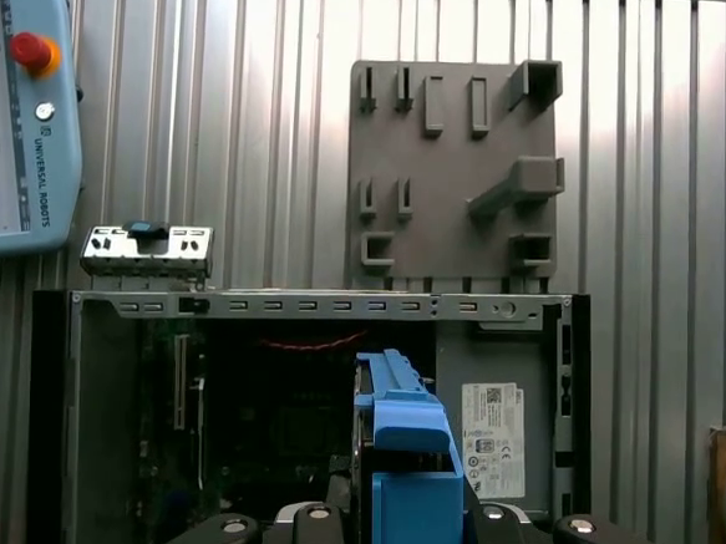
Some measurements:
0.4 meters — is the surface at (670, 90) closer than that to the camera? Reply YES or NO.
NO
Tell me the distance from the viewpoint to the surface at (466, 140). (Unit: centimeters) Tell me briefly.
The surface at (466, 140) lies at roughly 49 centimeters from the camera.
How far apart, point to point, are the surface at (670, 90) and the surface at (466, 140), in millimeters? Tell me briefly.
distance from the surface at (670, 90) to the surface at (466, 140) is roughly 232 millimeters
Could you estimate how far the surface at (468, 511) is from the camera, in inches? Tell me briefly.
The distance between the lens and the surface at (468, 511) is 4 inches.
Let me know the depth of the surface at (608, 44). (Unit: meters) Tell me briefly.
From the viewpoint of this photo, the surface at (608, 44) is 0.52 meters away.
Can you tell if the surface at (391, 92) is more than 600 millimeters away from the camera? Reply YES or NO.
NO
